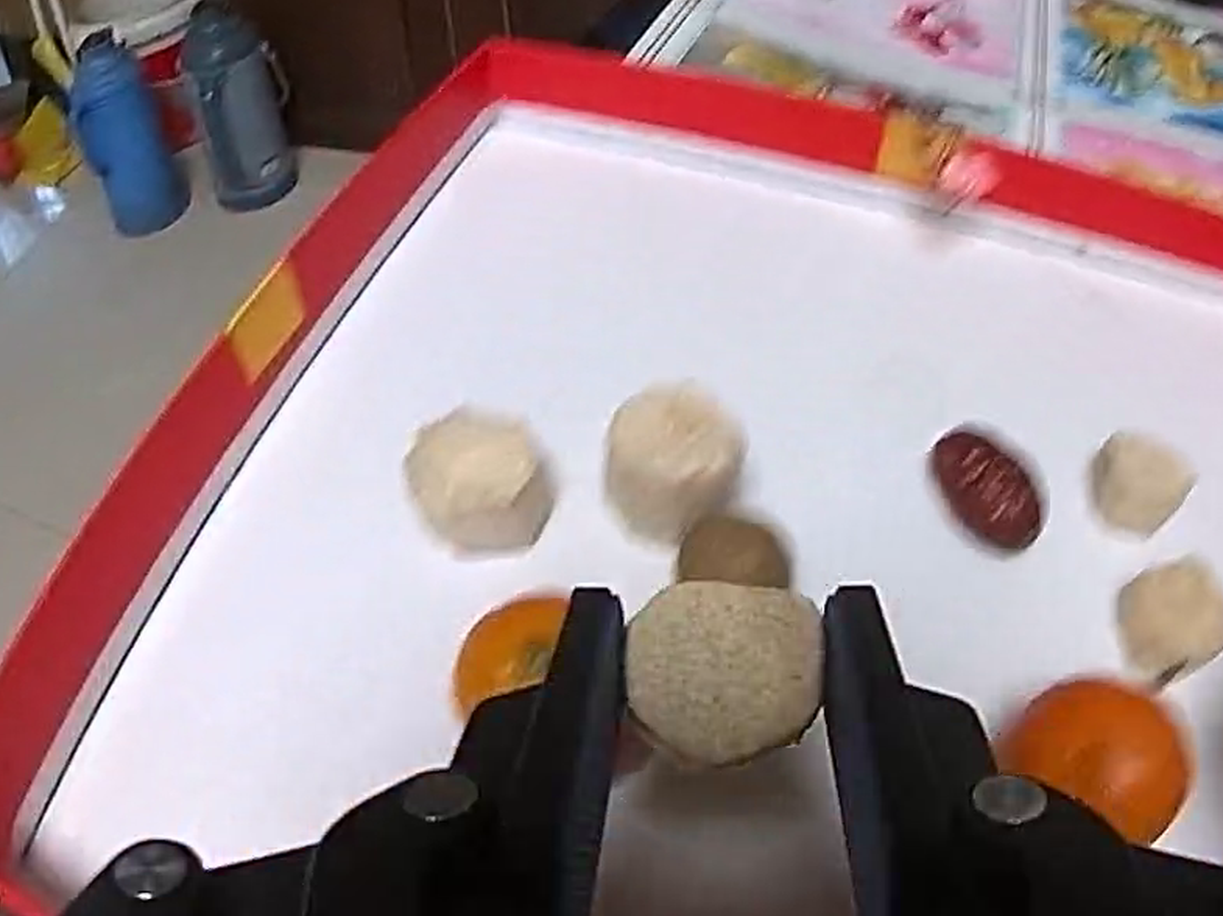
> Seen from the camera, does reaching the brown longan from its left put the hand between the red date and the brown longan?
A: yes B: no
B: no
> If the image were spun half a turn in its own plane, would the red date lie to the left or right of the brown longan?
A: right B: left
B: left
